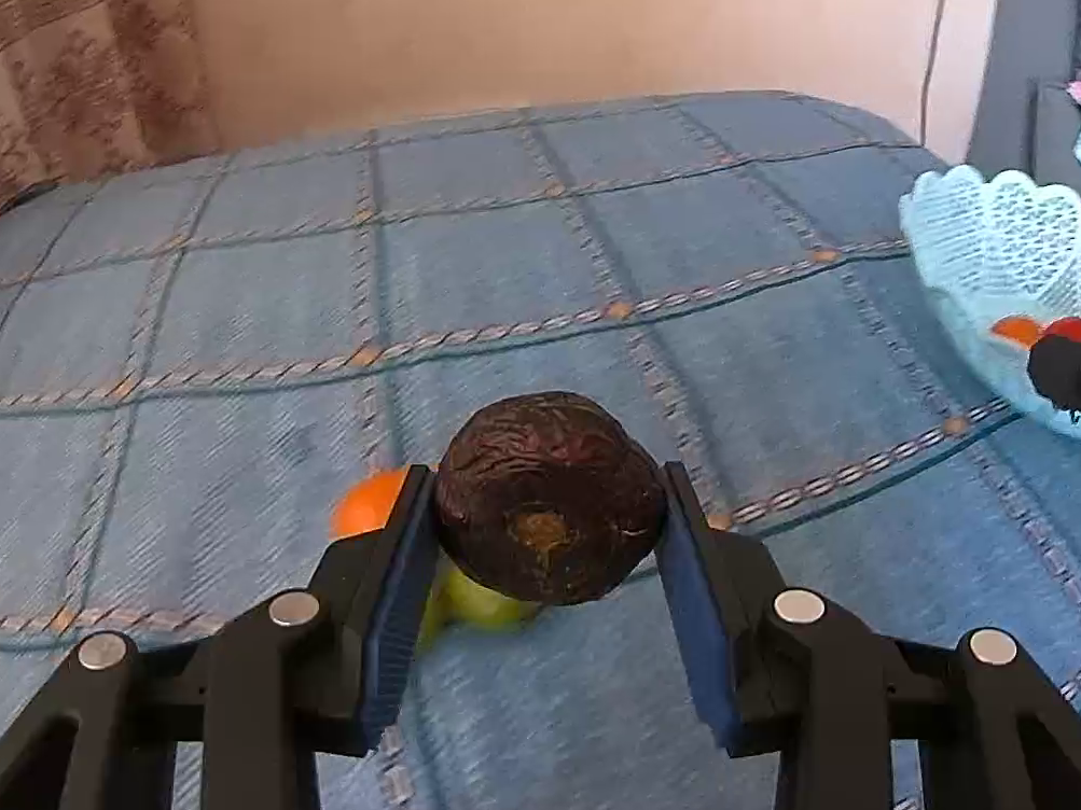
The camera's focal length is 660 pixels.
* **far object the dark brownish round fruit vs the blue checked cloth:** The blue checked cloth
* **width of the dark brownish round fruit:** 38 mm
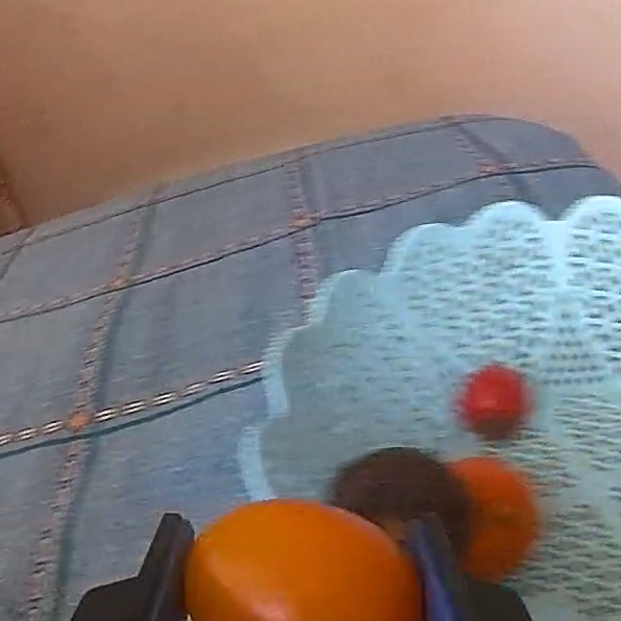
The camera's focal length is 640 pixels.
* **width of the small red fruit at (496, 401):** 26 mm
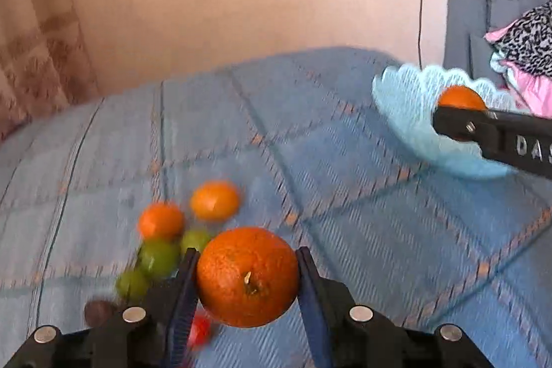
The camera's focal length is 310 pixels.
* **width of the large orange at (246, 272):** 35 mm
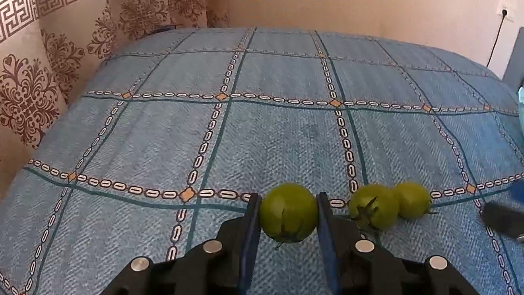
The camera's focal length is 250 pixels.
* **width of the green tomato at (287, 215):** 27 mm
